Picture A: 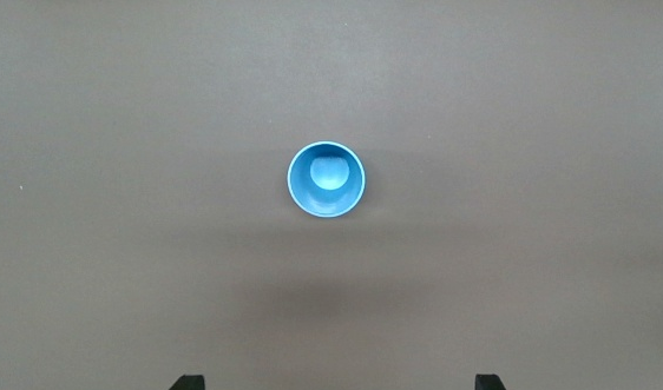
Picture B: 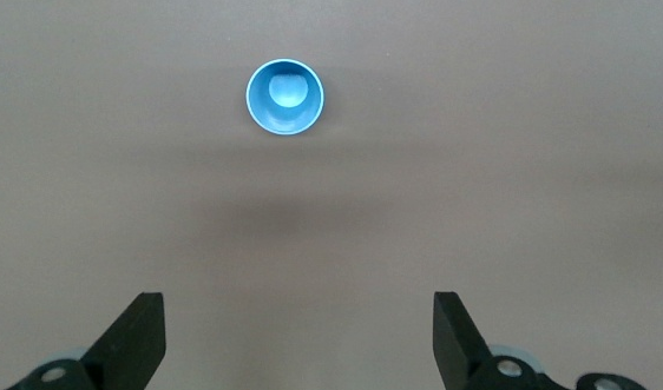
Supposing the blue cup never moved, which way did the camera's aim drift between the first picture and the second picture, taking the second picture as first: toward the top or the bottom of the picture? The top
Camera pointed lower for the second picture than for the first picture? Yes
